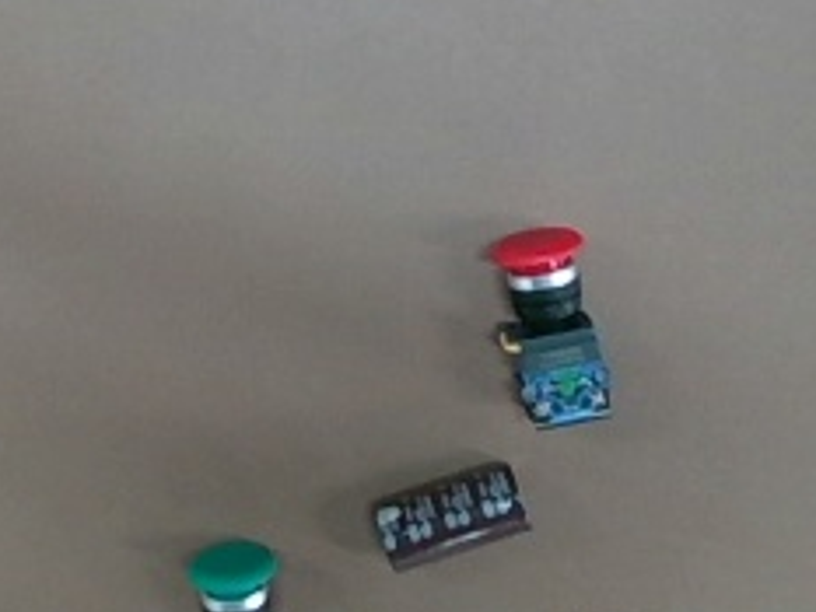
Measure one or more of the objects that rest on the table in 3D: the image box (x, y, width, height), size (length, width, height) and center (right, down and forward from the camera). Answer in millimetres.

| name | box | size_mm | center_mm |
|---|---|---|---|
| black rectangular electronic component | [371, 462, 158, 108] | [63, 29, 26] | [16, 86, 596] |

